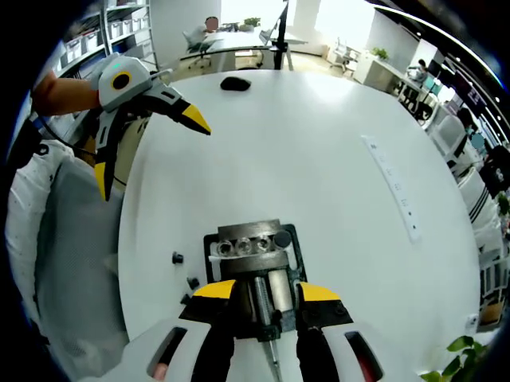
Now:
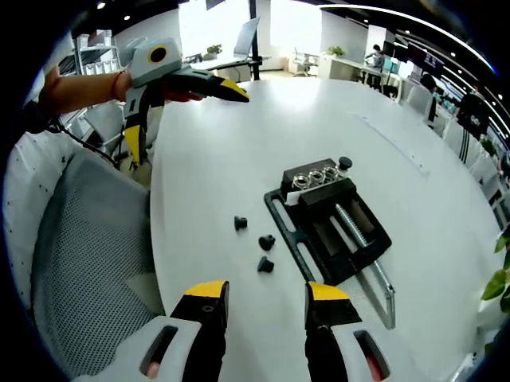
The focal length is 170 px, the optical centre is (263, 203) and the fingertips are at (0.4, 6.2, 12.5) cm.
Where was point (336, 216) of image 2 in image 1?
[252, 287]
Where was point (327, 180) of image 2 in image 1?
[254, 251]
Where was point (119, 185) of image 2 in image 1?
[98, 195]
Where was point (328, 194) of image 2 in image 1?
[248, 268]
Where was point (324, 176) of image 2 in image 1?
[252, 246]
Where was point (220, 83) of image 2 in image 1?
[182, 111]
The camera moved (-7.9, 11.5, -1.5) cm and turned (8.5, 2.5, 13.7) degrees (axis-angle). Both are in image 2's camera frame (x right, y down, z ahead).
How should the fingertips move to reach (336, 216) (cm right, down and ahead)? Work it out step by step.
Same point in image 1: (252, 287)
Lens distortion: small
Without the rotation = (252, 287) rotated by (-8.5, -2.5, -13.7) degrees = (269, 322)
Shift in y = 322 - 216 = 106 px
Pixels from centre = 322 - 203 = 119 px
Depth = (focal length * move down - pixels from centre * move ahead) / shift = (170 * 11.5 - 119 * (-1.5)) / 106 = (1955 - (-178.5)) / 106 = 2133.5 / 106 = 20.1 cm
Right of the camera: about 9.4 cm
Down from the camera: about 1.7 cm
Offset = (right, down, depth) - fingertips = (9.4, 1.7, 20.1) - (0.4, 6.2, 12.5) = (9.0, -4.5, 7.6) cm
Would closing now pinch that exact spot? no
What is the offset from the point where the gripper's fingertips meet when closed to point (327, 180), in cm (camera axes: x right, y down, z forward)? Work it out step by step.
Same point in image 1: (254, 251)
Lens distortion: small
Without the rotation = (254, 251) rotated by (-8.5, -2.5, -13.7) degrees = (261, 281)
Shift in y = 281 - 180 = 101 px
Pixels from centre = 281 - 203 = 78 px
Depth = (focal length * move down - pixels from centre * move ahead) / shift = (170 * 11.5 - 78 * (-1.5)) / 101 = (1955 - (-117)) / 101 = 2072 / 101 = 20.5 cm
Right of the camera: about 8.2 cm
Down from the camera: about -3.1 cm
Offset = (right, down, depth) - fingertips = (8.2, -3.1, 20.5) - (0.4, 6.2, 12.5) = (7.8, -9.3, 8.0) cm
Would closing now pinch that exact spot? no
